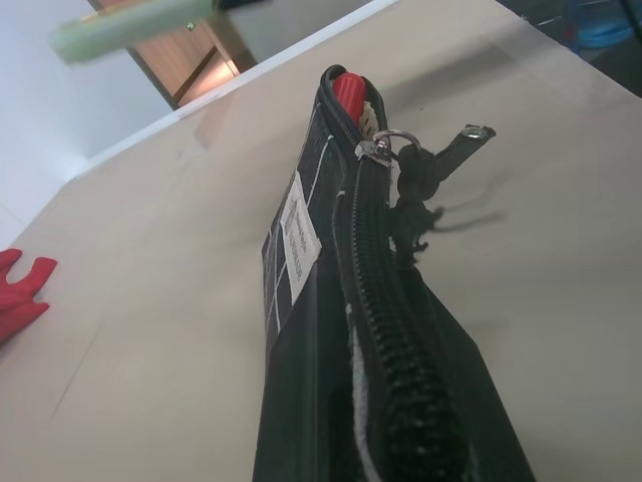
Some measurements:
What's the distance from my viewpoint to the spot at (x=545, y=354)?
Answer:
13.8 cm
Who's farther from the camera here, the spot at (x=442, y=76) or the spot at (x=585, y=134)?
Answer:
The spot at (x=442, y=76)
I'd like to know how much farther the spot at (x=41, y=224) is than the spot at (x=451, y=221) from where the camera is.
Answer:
46.6 cm
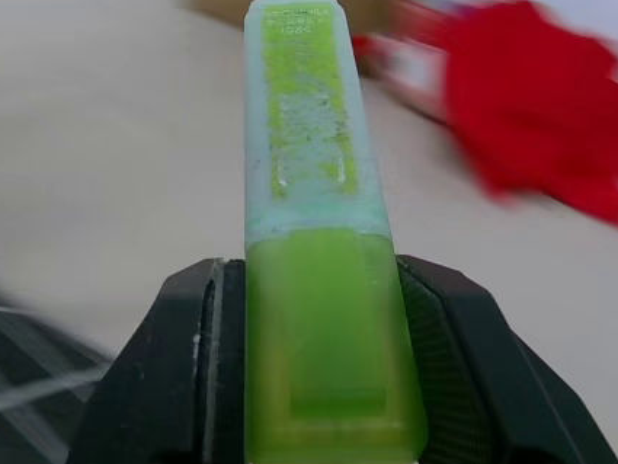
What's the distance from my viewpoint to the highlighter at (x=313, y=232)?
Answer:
8.9 cm
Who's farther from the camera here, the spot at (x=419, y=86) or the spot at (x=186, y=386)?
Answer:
The spot at (x=419, y=86)
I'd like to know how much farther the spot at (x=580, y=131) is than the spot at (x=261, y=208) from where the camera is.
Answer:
35.2 cm
